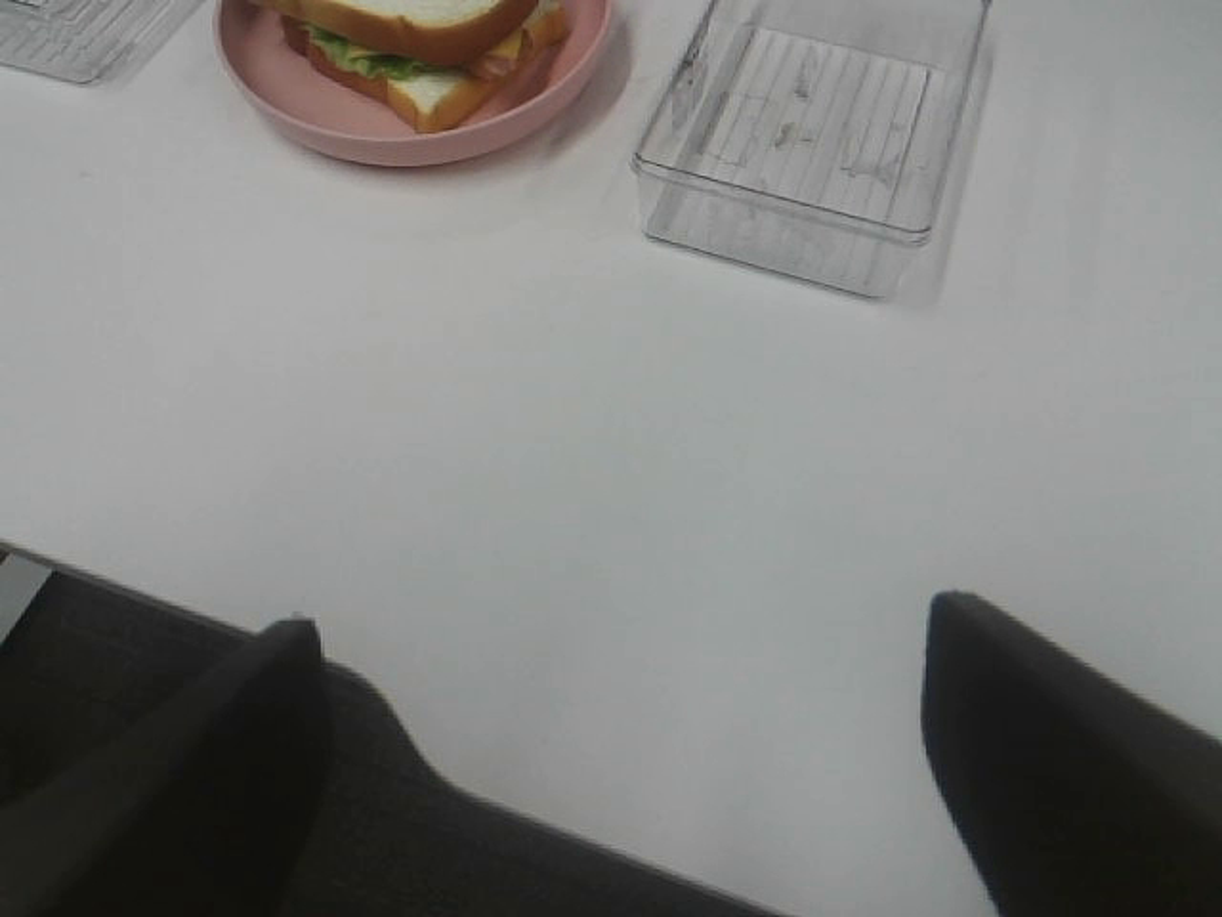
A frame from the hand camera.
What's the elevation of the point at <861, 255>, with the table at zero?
2.6 cm
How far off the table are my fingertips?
21.8 cm
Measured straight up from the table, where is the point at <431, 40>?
4.9 cm
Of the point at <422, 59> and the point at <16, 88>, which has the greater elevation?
The point at <422, 59>
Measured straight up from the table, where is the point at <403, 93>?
2.3 cm
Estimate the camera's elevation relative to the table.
33.7 cm
